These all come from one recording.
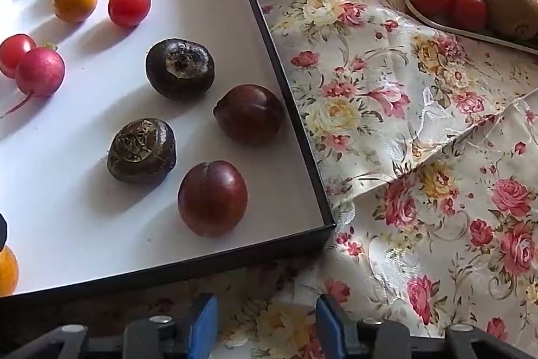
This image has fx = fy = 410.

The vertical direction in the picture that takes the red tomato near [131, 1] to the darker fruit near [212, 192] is down.
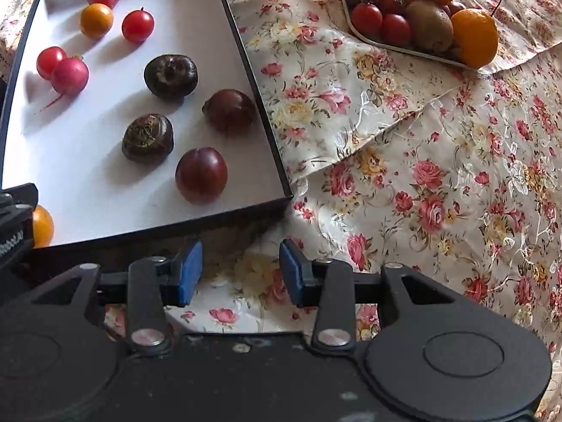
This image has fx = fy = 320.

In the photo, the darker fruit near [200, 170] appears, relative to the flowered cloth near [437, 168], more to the left.
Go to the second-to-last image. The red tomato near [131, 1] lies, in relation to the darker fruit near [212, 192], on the left side of it in the image.
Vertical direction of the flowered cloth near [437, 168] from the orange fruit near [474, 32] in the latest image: down
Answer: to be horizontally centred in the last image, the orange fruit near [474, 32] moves left.
